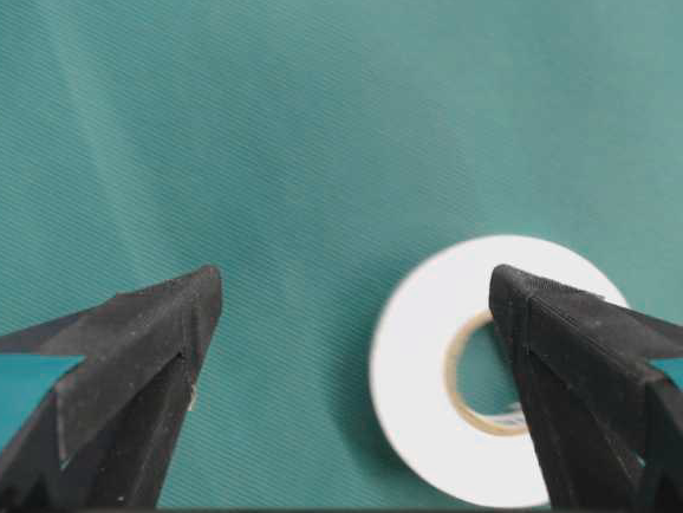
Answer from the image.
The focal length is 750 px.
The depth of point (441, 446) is twenty-one centimetres.
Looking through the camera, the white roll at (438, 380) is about twenty-one centimetres away.
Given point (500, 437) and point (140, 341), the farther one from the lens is point (500, 437).
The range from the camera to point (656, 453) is nine centimetres.
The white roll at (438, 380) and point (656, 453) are thirteen centimetres apart.
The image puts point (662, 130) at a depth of twenty-three centimetres.
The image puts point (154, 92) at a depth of twenty-three centimetres.
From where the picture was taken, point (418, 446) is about twenty-one centimetres away.
